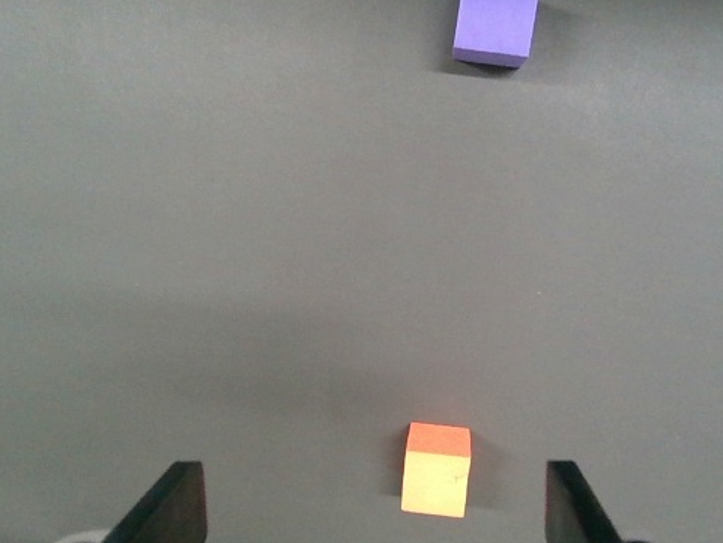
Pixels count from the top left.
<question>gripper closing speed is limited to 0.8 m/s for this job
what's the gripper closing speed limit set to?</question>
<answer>0.8 m/s</answer>
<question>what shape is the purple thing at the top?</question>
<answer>it looks like a box-shaped block with flat sides and straight edges.</answer>
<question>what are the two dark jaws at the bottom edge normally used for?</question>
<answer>gripping and picking things up</answer>
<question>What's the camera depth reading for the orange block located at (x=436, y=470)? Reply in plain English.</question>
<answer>That's 53.9cm.</answer>
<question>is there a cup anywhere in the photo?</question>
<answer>no, there's no cup</answer>
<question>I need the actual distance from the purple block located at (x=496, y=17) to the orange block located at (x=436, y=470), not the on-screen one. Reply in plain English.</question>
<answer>Best guess: 40.0cm.</answer>
